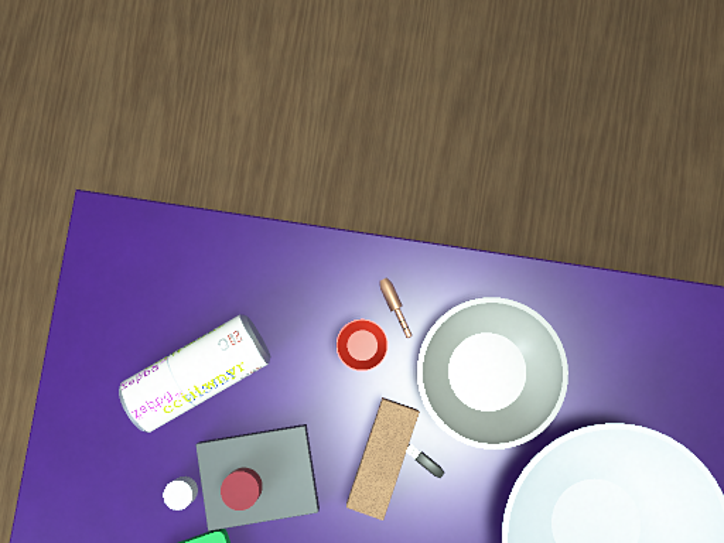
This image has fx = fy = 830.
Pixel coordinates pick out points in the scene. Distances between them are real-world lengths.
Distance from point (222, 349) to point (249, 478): 12 cm
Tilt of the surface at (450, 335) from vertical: 45°
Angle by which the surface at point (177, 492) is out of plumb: 90°
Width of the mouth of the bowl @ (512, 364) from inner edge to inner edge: 13 cm
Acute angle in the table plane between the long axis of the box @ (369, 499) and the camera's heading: 23°
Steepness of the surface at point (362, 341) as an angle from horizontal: 0°
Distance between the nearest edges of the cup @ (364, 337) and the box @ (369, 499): 3 cm
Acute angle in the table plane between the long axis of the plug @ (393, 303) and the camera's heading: 20°
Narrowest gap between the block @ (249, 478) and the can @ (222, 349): 3 cm
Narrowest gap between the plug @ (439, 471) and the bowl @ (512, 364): 4 cm
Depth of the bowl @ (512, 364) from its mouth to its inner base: 3 cm
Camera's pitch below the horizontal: 84°
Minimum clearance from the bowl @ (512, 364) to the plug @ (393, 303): 2 cm
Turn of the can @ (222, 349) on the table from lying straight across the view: 30°
